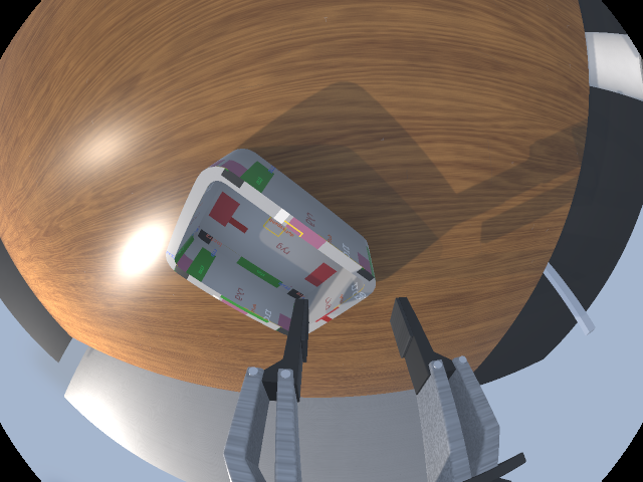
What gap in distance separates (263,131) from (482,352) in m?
0.44

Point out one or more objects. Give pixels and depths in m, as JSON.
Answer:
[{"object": "tray", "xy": [266, 250], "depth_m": 0.175}]

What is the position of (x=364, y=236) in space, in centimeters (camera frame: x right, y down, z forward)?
(3.2, -0.3, 16.8)

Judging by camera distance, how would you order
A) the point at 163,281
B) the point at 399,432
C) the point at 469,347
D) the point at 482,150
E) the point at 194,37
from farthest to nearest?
the point at 399,432 > the point at 469,347 > the point at 163,281 > the point at 482,150 > the point at 194,37

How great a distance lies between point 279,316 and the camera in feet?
0.59

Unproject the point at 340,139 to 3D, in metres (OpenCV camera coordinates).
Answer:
(0.011, -0.061, 0.129)

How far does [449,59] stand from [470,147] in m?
0.06

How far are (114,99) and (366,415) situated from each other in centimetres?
68.1

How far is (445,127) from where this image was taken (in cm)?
11.8

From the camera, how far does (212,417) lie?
0.45 metres

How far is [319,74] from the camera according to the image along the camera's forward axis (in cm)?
10.6

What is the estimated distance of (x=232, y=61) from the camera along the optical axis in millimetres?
100

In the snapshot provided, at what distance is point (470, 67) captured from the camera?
93 mm

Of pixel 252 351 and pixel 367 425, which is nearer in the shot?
pixel 252 351

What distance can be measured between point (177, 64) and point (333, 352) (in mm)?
329

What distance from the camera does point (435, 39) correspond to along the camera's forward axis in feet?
0.28

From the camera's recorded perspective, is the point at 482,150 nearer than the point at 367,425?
Yes

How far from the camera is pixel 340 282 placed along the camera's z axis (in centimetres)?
17.1
